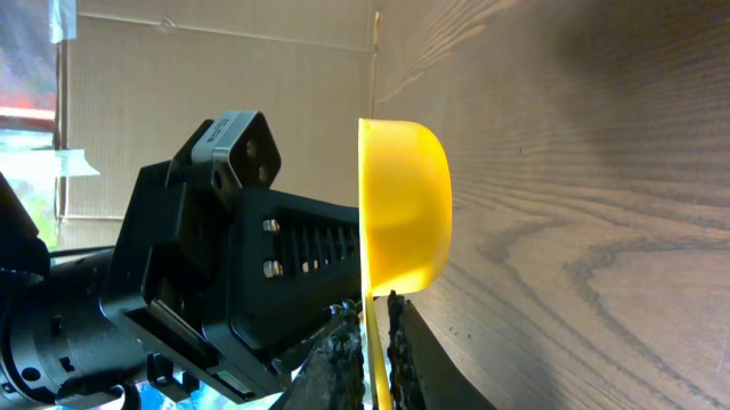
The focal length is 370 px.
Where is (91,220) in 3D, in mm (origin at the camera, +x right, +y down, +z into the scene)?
(-511, 33, 696)

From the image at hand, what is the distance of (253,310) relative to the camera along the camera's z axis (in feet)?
0.39

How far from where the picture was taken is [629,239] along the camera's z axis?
20.2 cm

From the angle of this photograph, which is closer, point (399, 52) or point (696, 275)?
point (696, 275)

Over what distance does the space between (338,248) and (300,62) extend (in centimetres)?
70.5

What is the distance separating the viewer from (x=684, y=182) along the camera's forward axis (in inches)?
6.93

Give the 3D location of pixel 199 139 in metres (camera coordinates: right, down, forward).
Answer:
(-0.082, -0.032, 0.187)

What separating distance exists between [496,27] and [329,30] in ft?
1.71

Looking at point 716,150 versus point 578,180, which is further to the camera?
point 578,180

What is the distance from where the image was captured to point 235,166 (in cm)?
18.0

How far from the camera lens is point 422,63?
0.53m

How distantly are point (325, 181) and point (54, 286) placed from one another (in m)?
0.67

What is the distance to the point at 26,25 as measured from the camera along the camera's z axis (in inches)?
25.80

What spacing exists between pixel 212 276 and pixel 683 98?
22.7cm

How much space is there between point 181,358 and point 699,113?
0.791ft

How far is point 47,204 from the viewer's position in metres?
0.68

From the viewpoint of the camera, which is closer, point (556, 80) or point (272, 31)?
point (556, 80)

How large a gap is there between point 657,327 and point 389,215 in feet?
0.58

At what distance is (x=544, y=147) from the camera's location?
0.892ft

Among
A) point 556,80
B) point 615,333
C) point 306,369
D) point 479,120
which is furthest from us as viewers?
point 479,120

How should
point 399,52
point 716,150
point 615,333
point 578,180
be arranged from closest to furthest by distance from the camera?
point 716,150
point 615,333
point 578,180
point 399,52

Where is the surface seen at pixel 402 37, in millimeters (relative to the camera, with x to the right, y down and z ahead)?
(70, -286, 634)

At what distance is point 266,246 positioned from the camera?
0.14m
